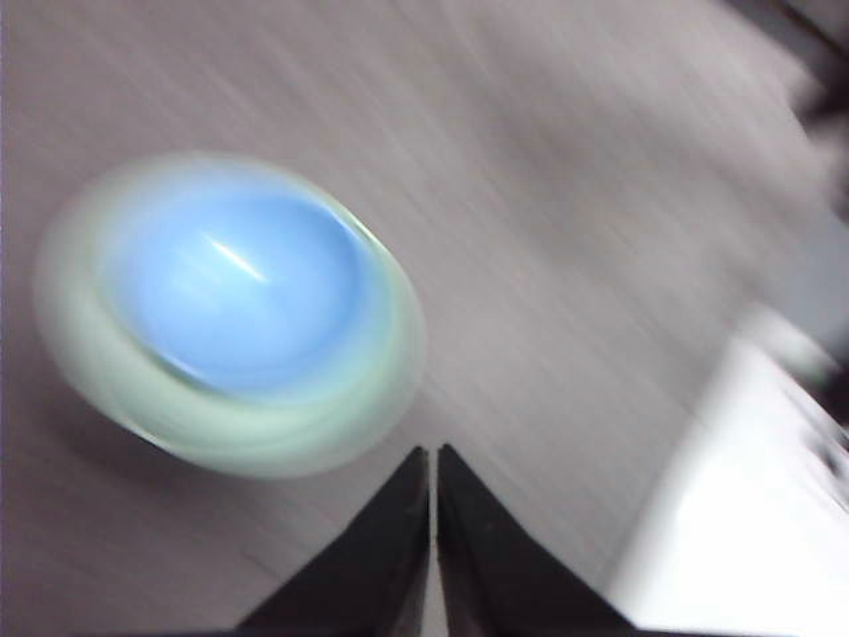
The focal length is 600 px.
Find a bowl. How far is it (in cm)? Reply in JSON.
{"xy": [239, 284], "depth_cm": 35.0}
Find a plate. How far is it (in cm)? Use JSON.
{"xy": [338, 424], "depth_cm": 36.1}
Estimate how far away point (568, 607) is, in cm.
6.9
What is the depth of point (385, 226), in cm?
46.5
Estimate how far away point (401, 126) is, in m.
0.533
